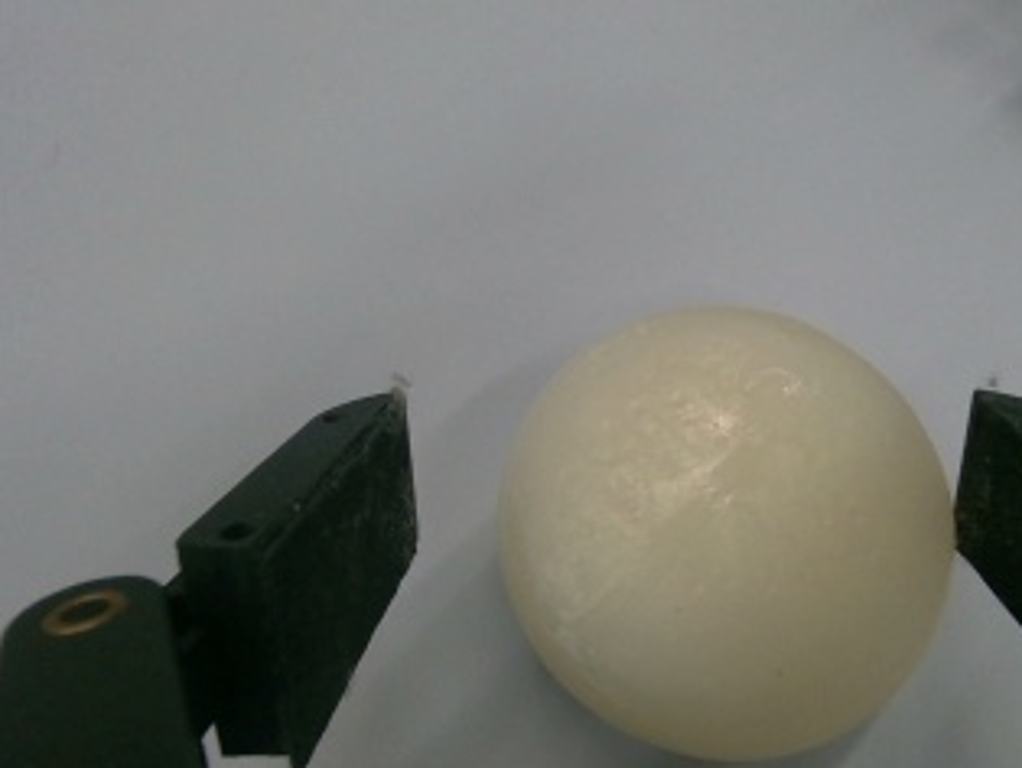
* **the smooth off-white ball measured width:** 6.4 centimetres
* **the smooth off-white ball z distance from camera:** 9.4 centimetres
